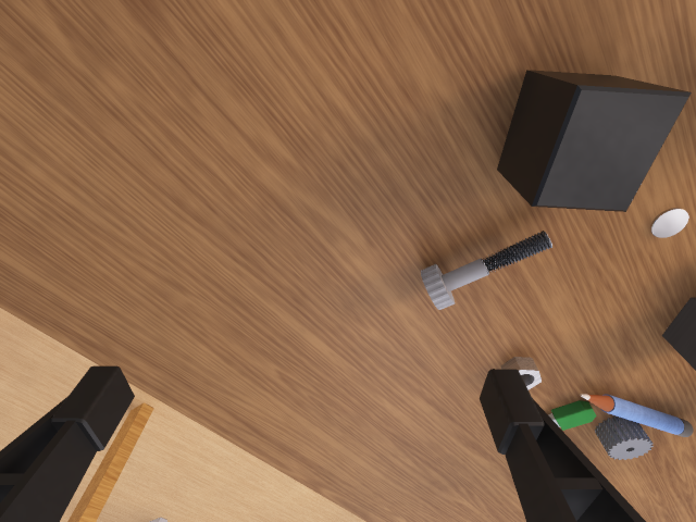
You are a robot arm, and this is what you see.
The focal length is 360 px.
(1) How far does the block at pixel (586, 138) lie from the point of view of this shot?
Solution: Maybe 14.5 cm.
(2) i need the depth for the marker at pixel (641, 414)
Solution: Estimated at 31.4 cm.
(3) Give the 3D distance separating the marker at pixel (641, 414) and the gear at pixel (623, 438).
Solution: About 2.9 cm.
